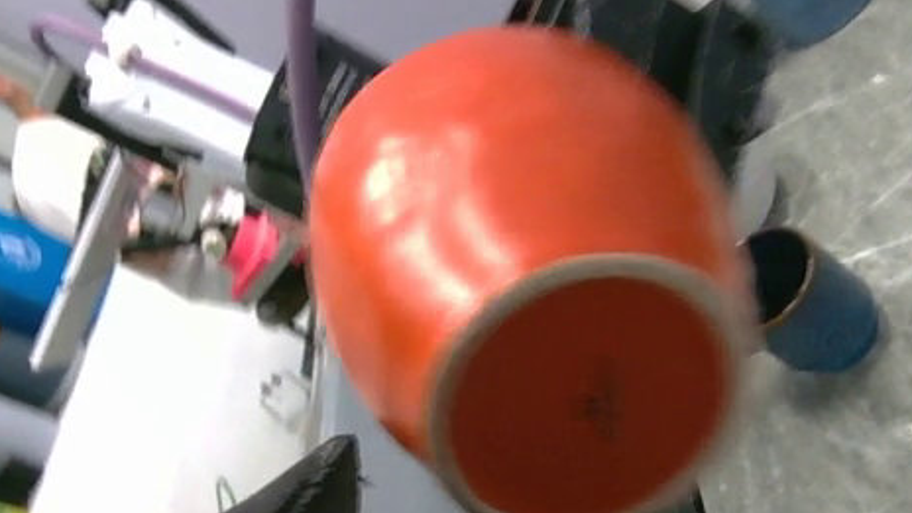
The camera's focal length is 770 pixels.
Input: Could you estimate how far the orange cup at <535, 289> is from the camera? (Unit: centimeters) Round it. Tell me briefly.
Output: Approximately 8 cm.
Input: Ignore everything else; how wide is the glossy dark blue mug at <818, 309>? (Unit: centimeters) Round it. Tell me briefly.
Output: 6 cm wide.
